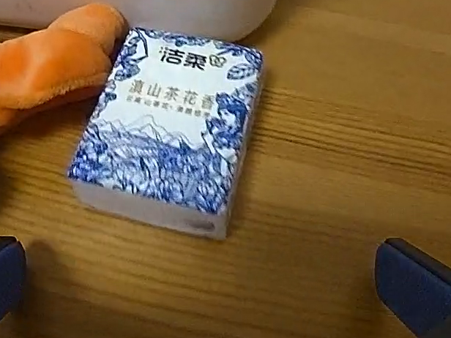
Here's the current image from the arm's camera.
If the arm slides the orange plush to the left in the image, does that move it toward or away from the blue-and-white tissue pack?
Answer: Away from.
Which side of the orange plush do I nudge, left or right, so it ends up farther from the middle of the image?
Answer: Right.
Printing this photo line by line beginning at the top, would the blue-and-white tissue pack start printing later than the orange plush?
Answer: Yes.
